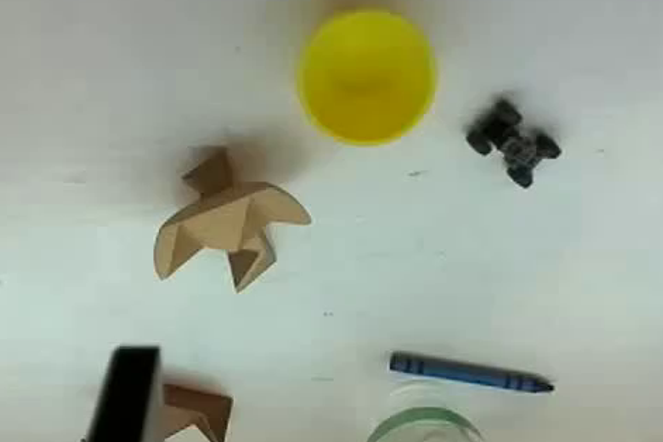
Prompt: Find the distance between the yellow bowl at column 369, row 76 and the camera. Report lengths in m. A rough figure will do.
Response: Depth: 0.45 m.

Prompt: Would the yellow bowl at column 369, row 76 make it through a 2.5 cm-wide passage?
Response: Nope

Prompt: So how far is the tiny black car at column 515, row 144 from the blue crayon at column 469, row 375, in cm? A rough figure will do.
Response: Somewhere around 13 cm.

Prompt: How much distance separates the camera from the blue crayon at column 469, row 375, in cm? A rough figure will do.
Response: I'd say 53 cm.

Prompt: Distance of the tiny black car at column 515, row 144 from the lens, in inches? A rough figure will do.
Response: It's 19 in away.

